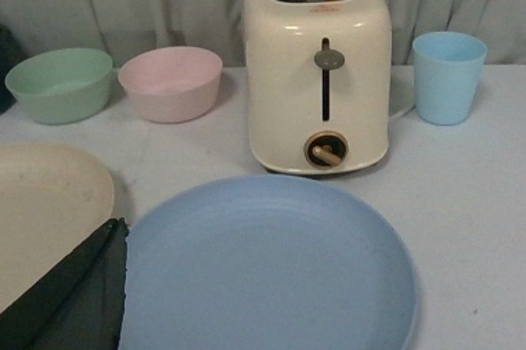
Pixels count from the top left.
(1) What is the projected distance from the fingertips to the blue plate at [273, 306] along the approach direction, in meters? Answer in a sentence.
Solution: Moving straight along its axis, the tool tip reaches the level of the blue plate at [273, 306] after 0.189 meters.
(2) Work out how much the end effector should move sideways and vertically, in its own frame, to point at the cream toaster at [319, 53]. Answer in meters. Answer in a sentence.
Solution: Aligning the claw with the cream toaster at [319, 53] in the gripper frame takes 0.019 meters to the right and 0.122 meters down.
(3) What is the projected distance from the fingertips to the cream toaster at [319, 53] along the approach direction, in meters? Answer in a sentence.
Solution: Moving straight along its axis, the tool tip reaches the level of the cream toaster at [319, 53] after 0.328 meters.
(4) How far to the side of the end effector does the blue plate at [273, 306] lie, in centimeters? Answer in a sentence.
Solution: Measured sideways from the fingers, the position of the blue plate at [273, 306] is 1.6 centimeters to the left.
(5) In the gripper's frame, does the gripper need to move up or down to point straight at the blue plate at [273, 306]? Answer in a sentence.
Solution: In gripper coordinates, pointing straight at the blue plate at [273, 306] requires the gripper to move down.
